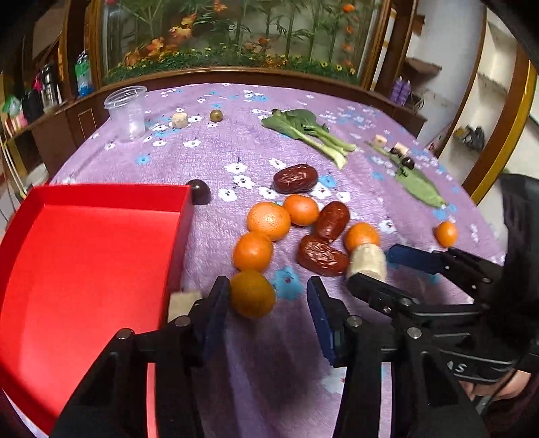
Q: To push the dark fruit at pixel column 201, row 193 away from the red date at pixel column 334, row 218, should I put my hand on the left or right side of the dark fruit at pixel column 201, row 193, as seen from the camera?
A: right
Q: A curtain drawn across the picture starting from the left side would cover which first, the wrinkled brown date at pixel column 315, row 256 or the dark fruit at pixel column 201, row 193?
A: the dark fruit
